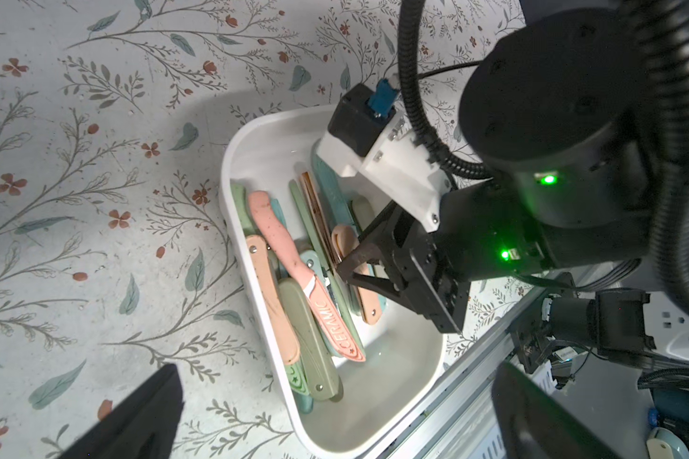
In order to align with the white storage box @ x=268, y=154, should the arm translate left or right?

left

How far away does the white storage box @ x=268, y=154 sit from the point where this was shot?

about 298 mm

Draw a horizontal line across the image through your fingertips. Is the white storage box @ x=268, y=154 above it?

yes

